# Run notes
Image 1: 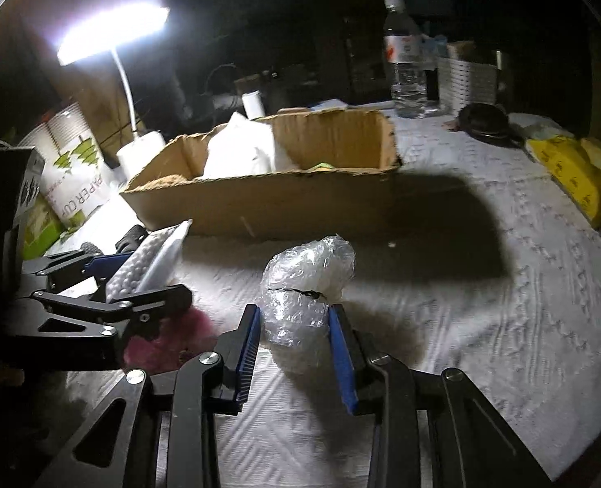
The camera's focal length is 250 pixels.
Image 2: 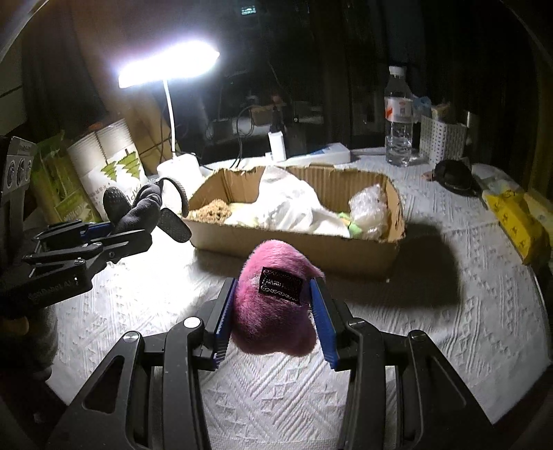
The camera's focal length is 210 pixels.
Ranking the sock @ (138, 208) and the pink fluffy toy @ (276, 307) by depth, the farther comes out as the sock.
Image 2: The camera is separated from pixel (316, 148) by 47 cm.
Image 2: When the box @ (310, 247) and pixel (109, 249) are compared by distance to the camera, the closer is pixel (109, 249).
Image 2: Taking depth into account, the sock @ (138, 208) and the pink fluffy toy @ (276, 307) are 14 cm apart.
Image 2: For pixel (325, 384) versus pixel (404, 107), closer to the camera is pixel (325, 384).
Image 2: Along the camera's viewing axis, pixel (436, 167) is 33 cm out.
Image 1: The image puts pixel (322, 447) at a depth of 10 cm.
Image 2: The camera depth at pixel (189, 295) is 23 cm.
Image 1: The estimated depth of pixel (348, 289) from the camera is 17 cm.
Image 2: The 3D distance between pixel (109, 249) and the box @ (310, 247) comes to 18 cm.
